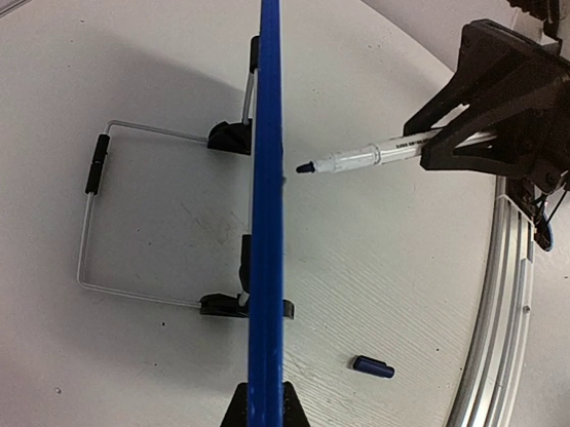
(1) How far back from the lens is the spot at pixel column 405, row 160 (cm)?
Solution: It's about 42.7 cm away.
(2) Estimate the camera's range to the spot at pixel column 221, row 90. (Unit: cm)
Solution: Around 36.0 cm.
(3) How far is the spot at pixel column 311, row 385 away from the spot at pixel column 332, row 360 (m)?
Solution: Around 0.029 m.
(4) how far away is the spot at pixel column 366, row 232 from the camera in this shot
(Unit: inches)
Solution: 13.9 in from the camera.
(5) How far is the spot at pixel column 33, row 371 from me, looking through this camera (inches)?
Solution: About 7.4 in.
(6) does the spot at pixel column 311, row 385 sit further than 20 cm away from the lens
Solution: Yep.
